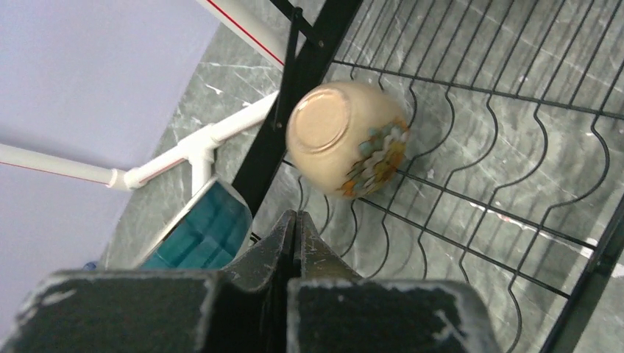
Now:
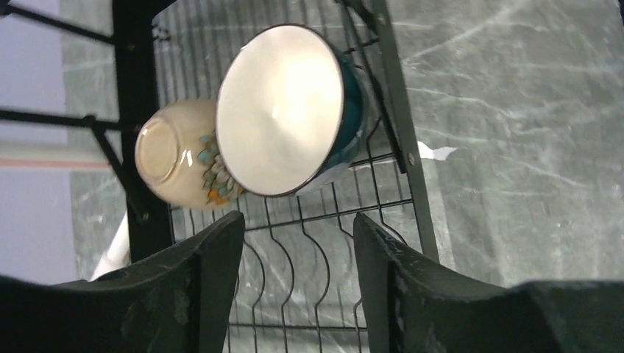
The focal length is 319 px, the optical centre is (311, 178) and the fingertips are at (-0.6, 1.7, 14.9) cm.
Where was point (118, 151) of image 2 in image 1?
[296, 52]
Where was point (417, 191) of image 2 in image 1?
[590, 297]
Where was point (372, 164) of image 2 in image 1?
[525, 226]
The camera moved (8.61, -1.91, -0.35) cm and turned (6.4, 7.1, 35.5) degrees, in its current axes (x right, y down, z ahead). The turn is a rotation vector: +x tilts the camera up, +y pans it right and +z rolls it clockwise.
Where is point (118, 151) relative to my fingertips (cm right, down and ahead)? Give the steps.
In image 1: (296, 52)
Lens distortion: small
Without the rotation = (296, 52) rotated by (-6.4, -7.1, -35.5) degrees = (200, 130)
Disparity in x = 200 - 118 = 82 px
Pixels from centre = 200 - 311 = -111 px
Depth = (focal length * move right - pixels from centre * move ahead) / disparity = (319 * 8.61 - (-111) * (-0.35)) / 82 = (2746.59 - 38.85) / 82 = 2707.74 / 82 = 33.0 cm
Right of the camera ~ -20.2 cm
Down from the camera ~ -2.8 cm
Offset = (right, down, depth) - fingertips = (-20.2, -2.8, 33.0) - (-0.6, 1.7, 14.9) = (-19.6, -4.5, 18.1) cm
If I closed now, would that point be between the fingertips? no
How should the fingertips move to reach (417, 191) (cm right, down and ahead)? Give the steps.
In image 1: (590, 297)
Lens distortion: small
Without the rotation = (590, 297) rotated by (-6.4, -7.1, -35.5) degrees = (557, 161)
Disparity in x = 557 - 417 = 140 px
Pixels from centre = 557 - 311 = 246 px
Depth = (focal length * move right - pixels from centre * move ahead) / disparity = (319 * 8.61 - 246 * (-0.35)) / 140 = (2746.59 - (-86.1)) / 140 = 2832.69 / 140 = 20.2 cm
Right of the camera = (x - centre x) * depth / focal length = (417 - 311) * 20.2 / 319 = 6.7 cm
Down from the camera = (y - centre y) * depth / focal length = (191 - 178) * 20.2 / 319 = 0.8 cm
Offset = (right, down, depth) - fingertips = (6.7, 0.8, 20.2) - (-0.6, 1.7, 14.9) = (7.3, -0.9, 5.3) cm
If I closed now, would that point be between the fingertips? no
